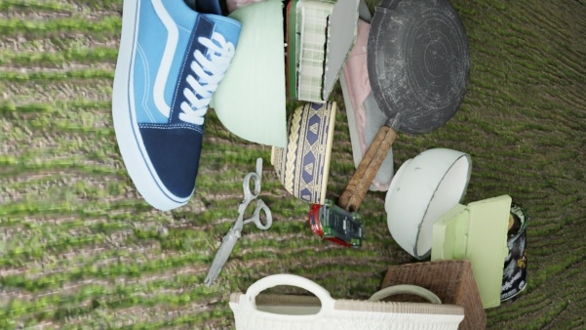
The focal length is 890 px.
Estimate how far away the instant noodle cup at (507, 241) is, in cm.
134.6
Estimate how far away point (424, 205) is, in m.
1.157
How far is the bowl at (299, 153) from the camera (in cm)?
97.3
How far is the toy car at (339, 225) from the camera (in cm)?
104.0
